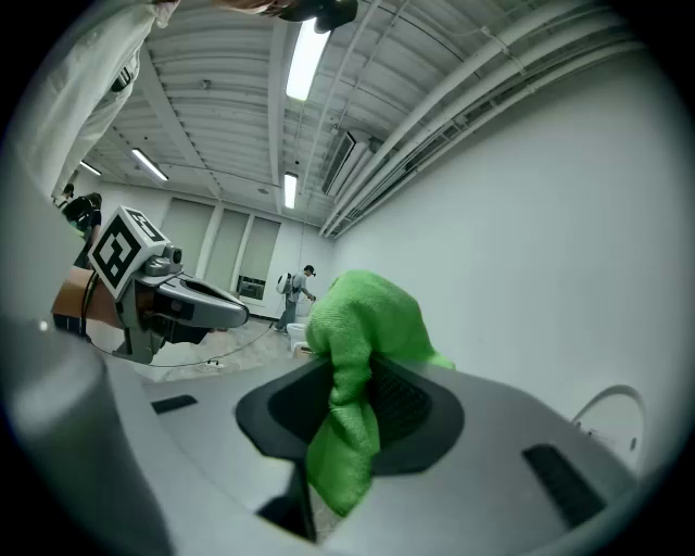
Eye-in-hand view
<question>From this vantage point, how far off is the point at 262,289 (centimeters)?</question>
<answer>about 393.2 cm</answer>
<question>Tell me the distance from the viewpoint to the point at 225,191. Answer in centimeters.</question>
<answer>about 332.7 cm</answer>
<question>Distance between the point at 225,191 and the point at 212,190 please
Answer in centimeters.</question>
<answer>about 39.8 cm</answer>
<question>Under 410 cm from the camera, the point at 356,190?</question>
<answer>yes</answer>
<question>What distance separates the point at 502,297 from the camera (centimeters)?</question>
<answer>about 65.2 cm</answer>
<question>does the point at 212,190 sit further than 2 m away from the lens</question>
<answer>yes</answer>
